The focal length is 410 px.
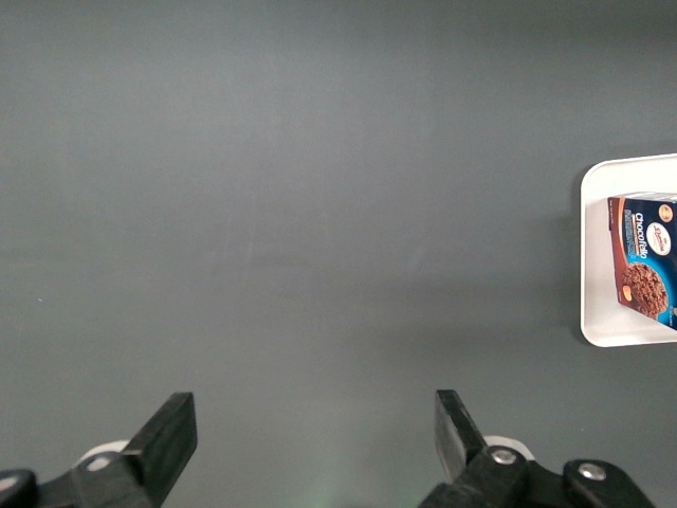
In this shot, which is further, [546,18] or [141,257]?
[141,257]

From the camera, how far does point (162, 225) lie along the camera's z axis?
1.961 feet

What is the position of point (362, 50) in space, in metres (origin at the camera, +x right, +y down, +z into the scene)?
(0.027, -0.275, 0.537)

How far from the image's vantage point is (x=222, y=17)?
0.536 metres

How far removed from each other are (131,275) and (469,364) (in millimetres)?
524

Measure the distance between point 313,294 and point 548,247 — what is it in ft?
1.118

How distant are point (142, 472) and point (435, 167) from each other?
51.9 centimetres

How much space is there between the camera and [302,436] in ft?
2.138

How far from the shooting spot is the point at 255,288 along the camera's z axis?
607 millimetres

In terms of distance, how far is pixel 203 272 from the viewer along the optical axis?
1.989 ft

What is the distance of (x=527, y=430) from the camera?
0.629 meters

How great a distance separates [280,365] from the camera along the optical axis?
630 millimetres

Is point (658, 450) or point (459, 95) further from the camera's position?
point (658, 450)

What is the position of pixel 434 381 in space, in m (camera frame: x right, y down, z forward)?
(0.141, 0.185, 0.622)

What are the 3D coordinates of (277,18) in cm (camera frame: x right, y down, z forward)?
(-8.3, -31.5, 53.3)

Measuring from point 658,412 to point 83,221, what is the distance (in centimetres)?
90.2

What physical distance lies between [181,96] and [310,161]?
0.649 feet

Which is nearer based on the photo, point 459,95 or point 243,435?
point 459,95

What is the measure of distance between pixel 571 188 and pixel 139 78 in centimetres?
61.1

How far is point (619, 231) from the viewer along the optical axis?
0.542 m

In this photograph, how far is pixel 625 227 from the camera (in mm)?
527
